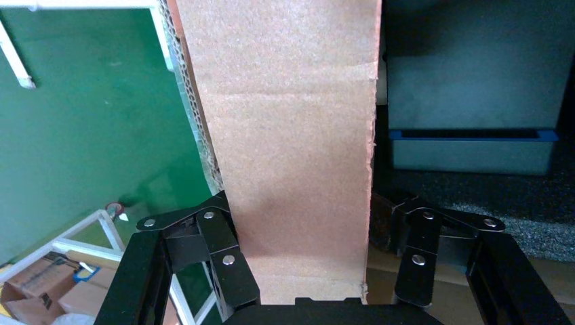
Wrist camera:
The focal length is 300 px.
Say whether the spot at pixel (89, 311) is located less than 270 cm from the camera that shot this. yes
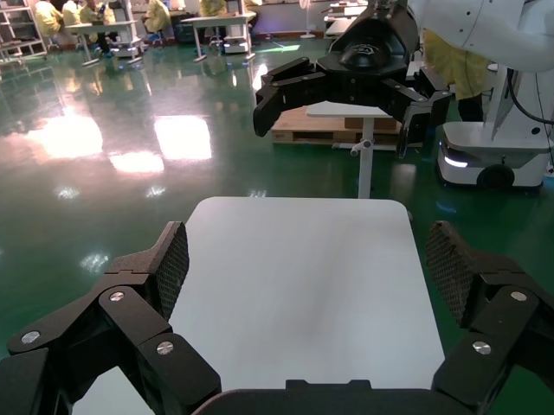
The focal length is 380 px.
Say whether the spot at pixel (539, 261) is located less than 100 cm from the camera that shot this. no
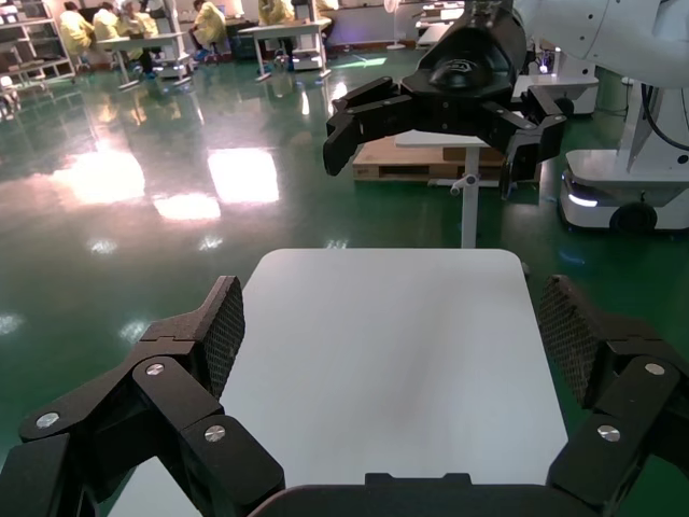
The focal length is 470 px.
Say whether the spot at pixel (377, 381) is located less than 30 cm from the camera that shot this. no
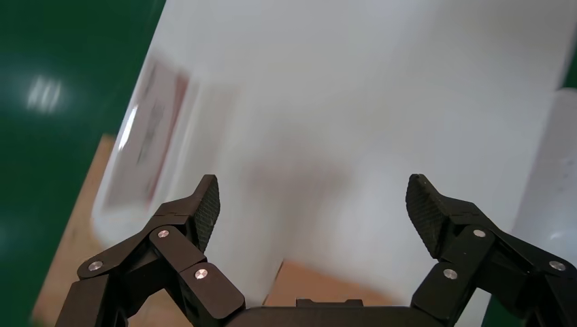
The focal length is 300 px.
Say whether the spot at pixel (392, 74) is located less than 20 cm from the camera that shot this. no
